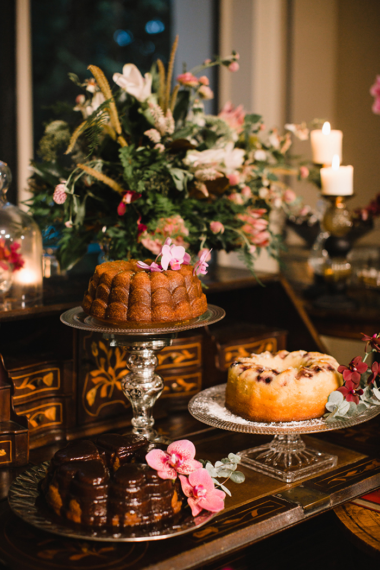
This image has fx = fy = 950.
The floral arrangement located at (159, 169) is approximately 0.57 meters in width.
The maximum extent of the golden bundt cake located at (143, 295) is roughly 0.21 meters.
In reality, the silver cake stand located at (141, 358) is 0.31 meters wide.
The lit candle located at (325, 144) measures 0.08 meters across.
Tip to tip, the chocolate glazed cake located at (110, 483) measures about 0.22 meters.
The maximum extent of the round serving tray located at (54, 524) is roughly 0.31 meters.
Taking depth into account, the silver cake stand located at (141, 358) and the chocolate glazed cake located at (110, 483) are 0.37 meters apart.
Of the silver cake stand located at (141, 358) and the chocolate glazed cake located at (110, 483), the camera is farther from the silver cake stand.
